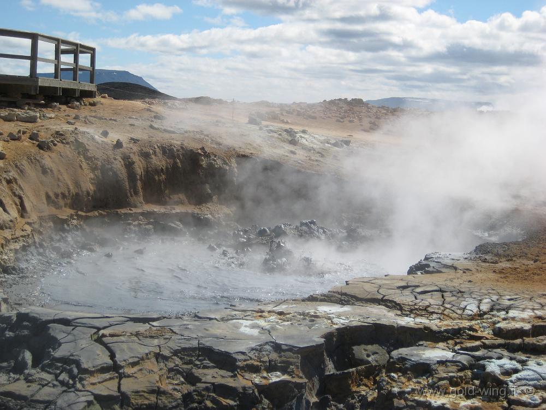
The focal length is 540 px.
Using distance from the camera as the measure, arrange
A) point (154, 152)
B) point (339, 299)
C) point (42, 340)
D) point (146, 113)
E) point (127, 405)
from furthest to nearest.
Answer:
point (146, 113) → point (154, 152) → point (339, 299) → point (42, 340) → point (127, 405)

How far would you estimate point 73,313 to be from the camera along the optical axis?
15.9ft

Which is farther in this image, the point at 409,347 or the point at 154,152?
the point at 154,152

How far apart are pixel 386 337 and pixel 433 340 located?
404 mm

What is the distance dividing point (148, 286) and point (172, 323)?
2134mm

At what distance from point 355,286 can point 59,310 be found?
3.02 meters

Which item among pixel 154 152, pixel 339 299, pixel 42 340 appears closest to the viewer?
pixel 42 340

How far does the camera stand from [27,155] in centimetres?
789

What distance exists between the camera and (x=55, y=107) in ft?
34.3

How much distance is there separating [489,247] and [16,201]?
21.6 feet

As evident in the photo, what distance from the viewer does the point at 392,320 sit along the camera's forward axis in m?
4.96

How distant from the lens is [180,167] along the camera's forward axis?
32.1ft

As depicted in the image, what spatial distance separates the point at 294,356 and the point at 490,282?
9.68 feet

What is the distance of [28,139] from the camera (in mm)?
8289

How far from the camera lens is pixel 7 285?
6.47 metres

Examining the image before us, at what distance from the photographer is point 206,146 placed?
33.7 feet

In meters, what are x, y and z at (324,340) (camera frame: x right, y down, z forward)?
(0.43, 1.13, 4.54)

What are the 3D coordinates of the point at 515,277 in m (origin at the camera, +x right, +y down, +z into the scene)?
(2.86, 0.85, 6.43)

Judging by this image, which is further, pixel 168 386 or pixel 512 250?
pixel 512 250

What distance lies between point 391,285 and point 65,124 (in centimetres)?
639

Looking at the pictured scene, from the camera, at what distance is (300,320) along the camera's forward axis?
16.2ft

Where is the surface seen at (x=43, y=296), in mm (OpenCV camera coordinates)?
(-2632, 1051, 6258)

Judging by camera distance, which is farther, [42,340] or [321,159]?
[321,159]
